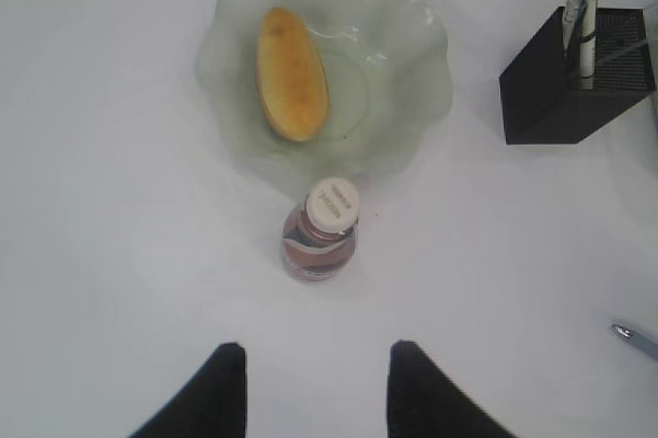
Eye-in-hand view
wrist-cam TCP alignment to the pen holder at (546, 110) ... Right 191 mm, up 12 mm
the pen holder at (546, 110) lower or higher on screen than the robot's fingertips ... Higher
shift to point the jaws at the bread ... Left 18 mm, up 34 mm
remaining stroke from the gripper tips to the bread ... 356 mm
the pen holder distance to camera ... 445 mm
